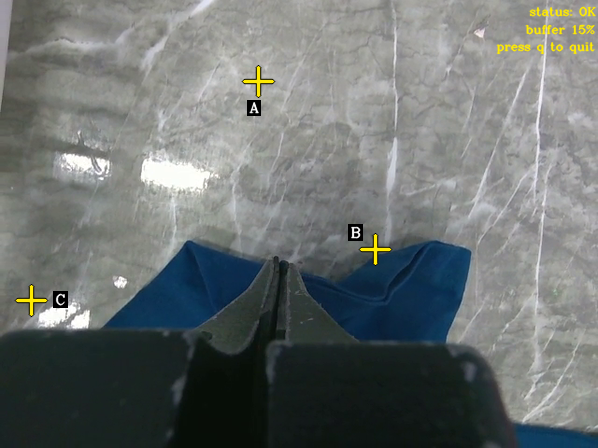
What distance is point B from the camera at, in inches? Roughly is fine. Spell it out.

nine inches

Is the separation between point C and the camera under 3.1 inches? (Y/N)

N

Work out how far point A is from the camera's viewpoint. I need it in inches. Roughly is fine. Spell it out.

eight inches

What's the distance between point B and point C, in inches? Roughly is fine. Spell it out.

seven inches

